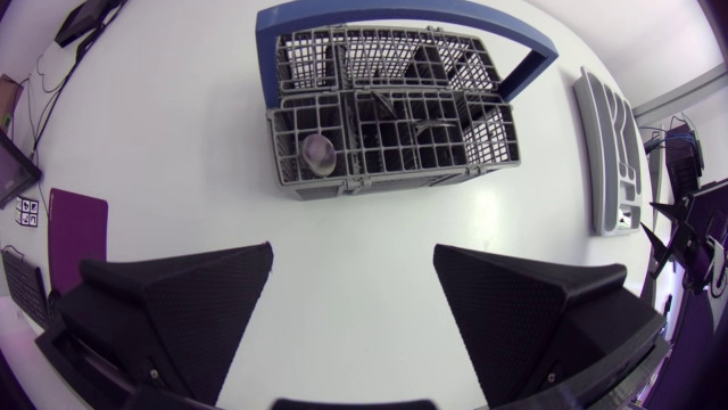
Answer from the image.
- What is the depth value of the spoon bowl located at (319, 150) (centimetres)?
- 16.3 centimetres
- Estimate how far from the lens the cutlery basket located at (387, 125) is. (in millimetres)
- 198 millimetres
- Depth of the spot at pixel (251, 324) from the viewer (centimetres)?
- 26.6 centimetres
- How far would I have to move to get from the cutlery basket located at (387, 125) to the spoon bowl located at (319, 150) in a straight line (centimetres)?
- 6.5 centimetres
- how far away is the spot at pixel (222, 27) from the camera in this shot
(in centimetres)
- 32.4 centimetres
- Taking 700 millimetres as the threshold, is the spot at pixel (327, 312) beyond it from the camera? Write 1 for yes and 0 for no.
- 0
